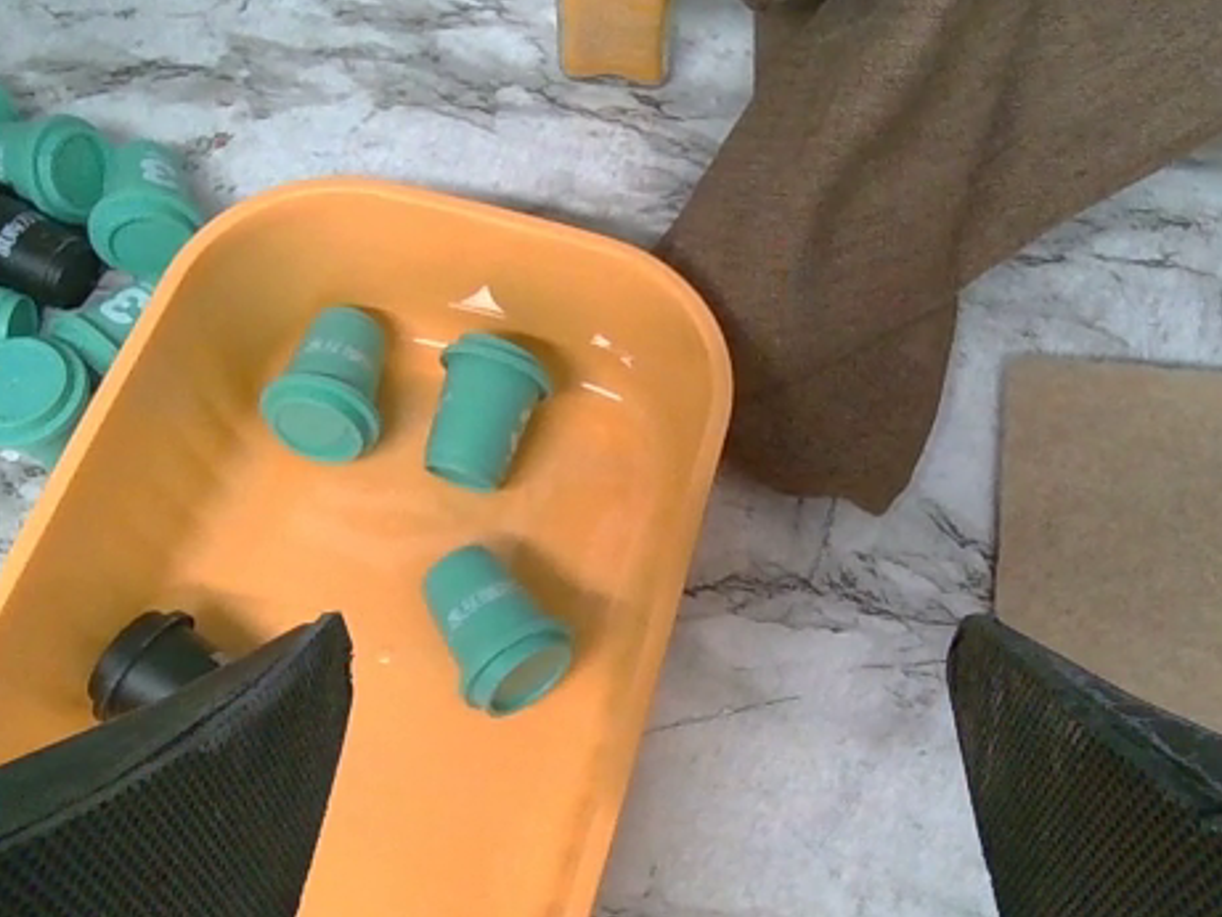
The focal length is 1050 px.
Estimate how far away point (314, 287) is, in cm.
33.0
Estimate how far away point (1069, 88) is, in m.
0.32
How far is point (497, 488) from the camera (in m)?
0.34
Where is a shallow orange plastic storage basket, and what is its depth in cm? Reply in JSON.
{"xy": [467, 825], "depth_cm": 29.9}
